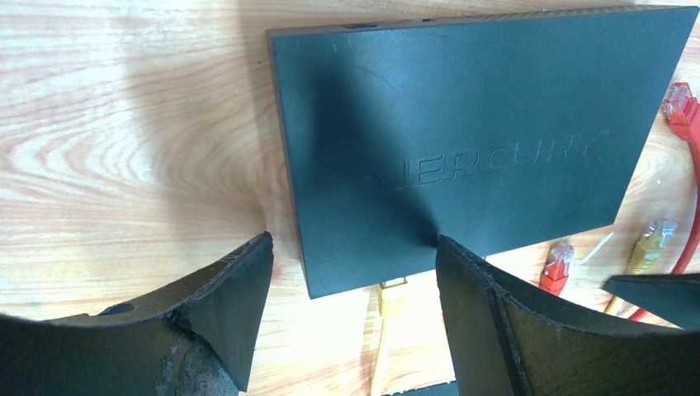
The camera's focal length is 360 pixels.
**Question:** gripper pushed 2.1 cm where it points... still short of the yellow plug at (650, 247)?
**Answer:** yes

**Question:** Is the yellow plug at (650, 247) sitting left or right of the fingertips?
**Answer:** I'd say right.

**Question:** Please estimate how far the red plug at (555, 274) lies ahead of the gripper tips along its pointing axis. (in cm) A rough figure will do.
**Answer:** I'd say 2 cm.

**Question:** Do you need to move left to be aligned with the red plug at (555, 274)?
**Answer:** no

